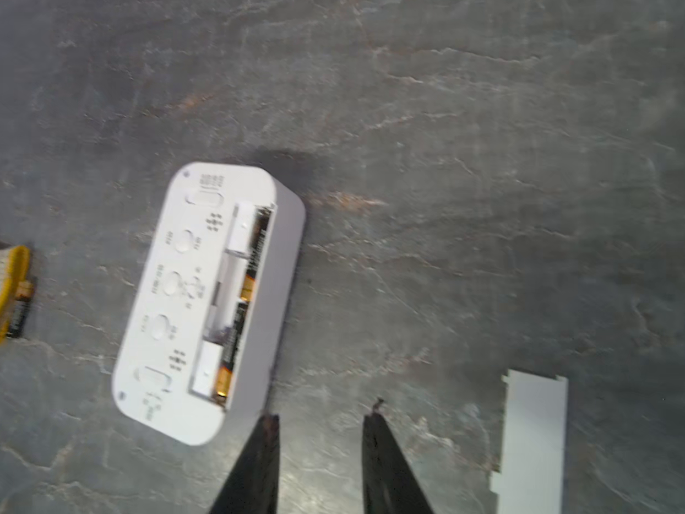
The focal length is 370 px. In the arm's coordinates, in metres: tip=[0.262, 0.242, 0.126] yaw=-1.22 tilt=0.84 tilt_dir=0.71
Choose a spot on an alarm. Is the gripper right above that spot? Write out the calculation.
Alarm: at (208, 301)
Going straight down, the gripper lands at: (396, 398)
Error right in the image ≈ -0.088 m
Error up in the image ≈ 0.045 m
Image right, in the arm's axes = (cos(yaw), sin(yaw)) = (cos(-1.22), sin(-1.22)) = (0.344, -0.939)
Image up, in the arm's axes = (-sin(yaw), cos(yaw)) = (0.939, 0.344)
Move = error right · image right + error up · image up = -0.088 · (0.344, -0.939) + 0.045 · (0.939, 0.344) = (0.012, 0.098) m
Goal = tip + move = (0.262, 0.242) + (0.012, 0.098) = (0.274, 0.340) m
Distance to move = √(0.012² + 0.098²) = 0.099 m
Lined up (within 0.02 m)? 0.099 ≥ 0.02, so no
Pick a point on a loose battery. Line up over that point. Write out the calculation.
Loose battery: at (21, 313)
Going straight down, the gripper lands at: (396, 398)
Error right in the image ≈ -0.307 m
Error up in the image ≈ 0.048 m
Image right, in the arm's axes = (cos(yaw), sin(yaw)) = (cos(-1.22), sin(-1.22)) = (0.344, -0.939)
Image up, in the arm's axes = (-sin(yaw), cos(yaw)) = (0.939, 0.344)
Move = error right · image right + error up · image up = -0.307 · (0.344, -0.939) + 0.048 · (0.939, 0.344) = (-0.061, 0.305) m
Goal = tip + move = (0.262, 0.242) + (-0.061, 0.305) = (0.201, 0.547) m
Distance to move = √((-0.061)² + 0.305²) = 0.311 m
Already lined up (within 0.02 m)? 0.311 ≥ 0.02, so no
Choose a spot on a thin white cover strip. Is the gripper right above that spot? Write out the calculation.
Thin white cover strip: at (532, 467)
Going straight down, the gripper lands at: (396, 398)
Error right in the image ≈ 0.059 m
Error up in the image ≈ -0.024 m
Image right, in the arm's axes = (cos(yaw), sin(yaw)) = (cos(-1.22), sin(-1.22)) = (0.344, -0.939)
Image up, in the arm's axes = (-sin(yaw), cos(yaw)) = (0.939, 0.344)
Move = error right · image right + error up · image up = 0.059 · (0.344, -0.939) + (-0.024) · (0.939, 0.344) = (-0.002, -0.064) m
Goal = tip + move = (0.262, 0.242) + (-0.002, -0.064) = (0.260, 0.178) m
Distance to move = √((-0.002)² + (-0.064)²) = 0.064 m
Lined up (within 0.02 m)? 0.064 ≥ 0.02, so no
